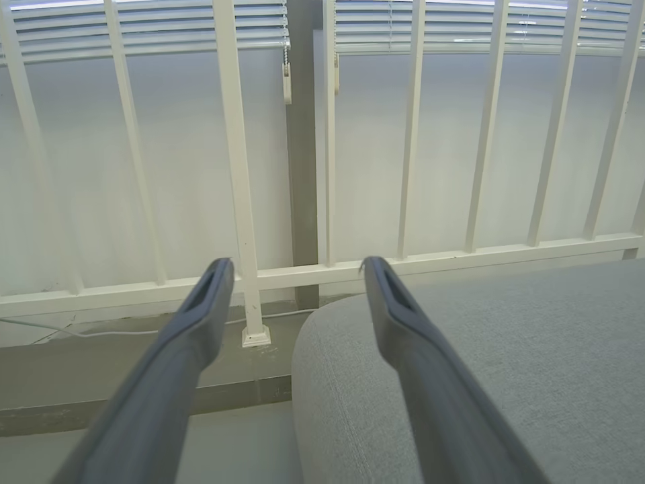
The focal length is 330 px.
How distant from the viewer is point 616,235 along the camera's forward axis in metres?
0.97

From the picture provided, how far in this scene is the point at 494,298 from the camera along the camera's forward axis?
0.48 metres

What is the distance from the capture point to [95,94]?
76.7 centimetres

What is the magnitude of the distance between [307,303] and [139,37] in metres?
0.79

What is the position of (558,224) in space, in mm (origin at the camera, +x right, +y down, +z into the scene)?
(748, -54, 1122)

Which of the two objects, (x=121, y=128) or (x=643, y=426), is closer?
(x=643, y=426)

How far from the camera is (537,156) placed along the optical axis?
1089 mm

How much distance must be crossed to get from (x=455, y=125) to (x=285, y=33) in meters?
0.58

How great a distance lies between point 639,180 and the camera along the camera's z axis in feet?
3.31

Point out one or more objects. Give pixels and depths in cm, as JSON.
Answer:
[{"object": "seat", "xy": [529, 364], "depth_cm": 35.5}]

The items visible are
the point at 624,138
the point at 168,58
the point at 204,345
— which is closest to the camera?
the point at 204,345

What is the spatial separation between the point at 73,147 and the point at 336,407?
0.91 metres

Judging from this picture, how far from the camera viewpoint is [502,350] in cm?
37.8

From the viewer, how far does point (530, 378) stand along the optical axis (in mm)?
339

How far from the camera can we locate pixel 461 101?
1.01m

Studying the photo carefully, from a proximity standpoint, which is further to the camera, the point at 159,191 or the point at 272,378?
the point at 159,191

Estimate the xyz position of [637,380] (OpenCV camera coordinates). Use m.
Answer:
(0.293, 0.129, 0.325)

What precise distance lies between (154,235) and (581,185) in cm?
125.1
